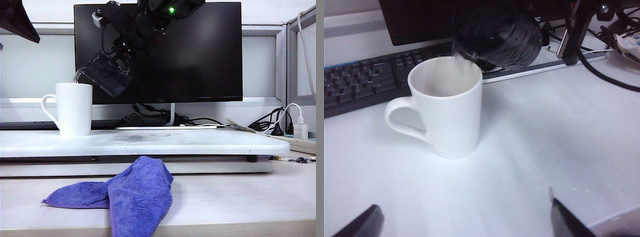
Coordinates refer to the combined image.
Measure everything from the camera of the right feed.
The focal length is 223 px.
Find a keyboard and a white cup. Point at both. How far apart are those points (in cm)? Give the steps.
Keyboard: at (358, 84), depth: about 40.9 cm
White cup: at (448, 113), depth: about 25.2 cm
Difference in the image plane: about 19.7 cm
Depth difference = 40.9 - 25.2 = 15.7 cm
Total distance = sqrt(difference in the image plane^2 + depth difference^2) = sqrt(19.7^2 + 15.7^2) = 25.2 cm
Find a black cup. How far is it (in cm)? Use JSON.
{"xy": [496, 32], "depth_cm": 22.5}
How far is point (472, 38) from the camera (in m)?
0.233
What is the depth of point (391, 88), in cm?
40.2
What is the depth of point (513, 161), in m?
0.325
